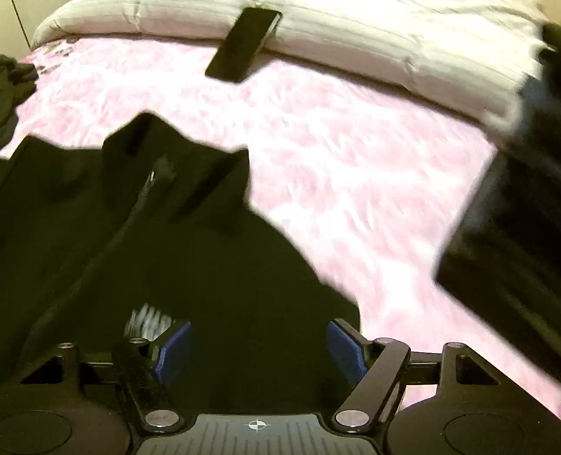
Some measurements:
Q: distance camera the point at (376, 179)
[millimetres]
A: 300
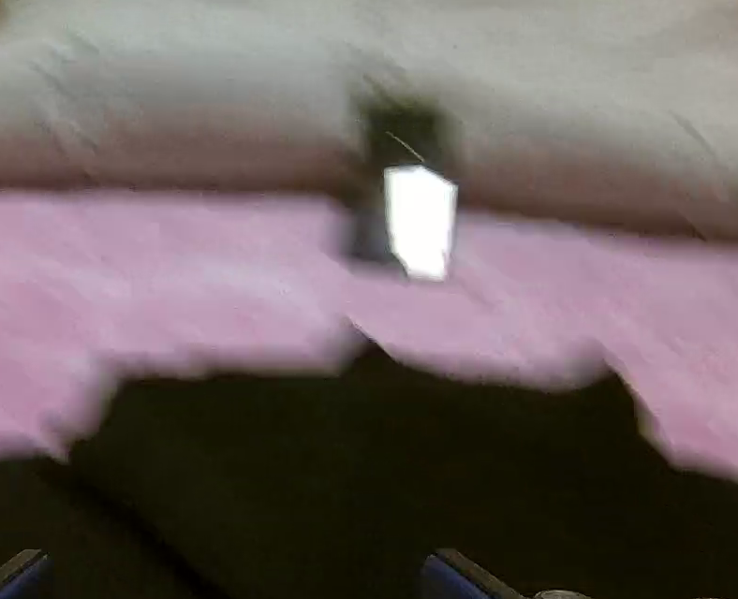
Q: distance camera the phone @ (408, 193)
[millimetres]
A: 532
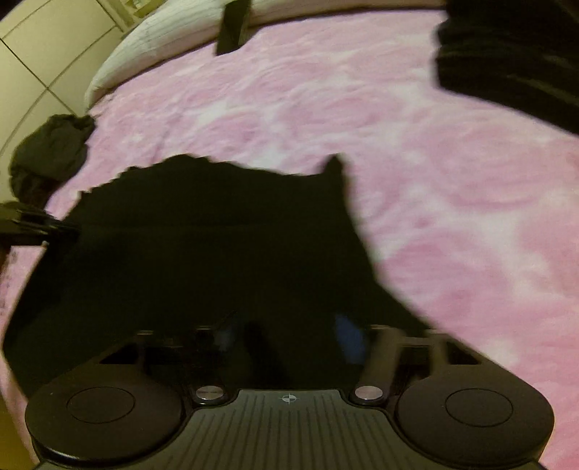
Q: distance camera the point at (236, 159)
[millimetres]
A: 249
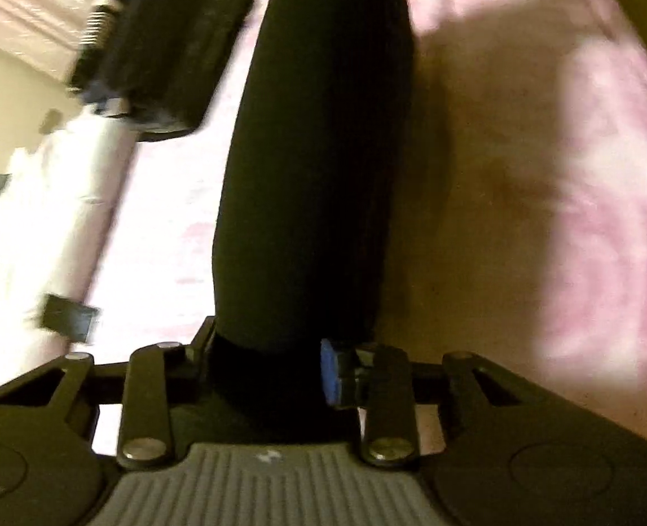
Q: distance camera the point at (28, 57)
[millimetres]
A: 1535
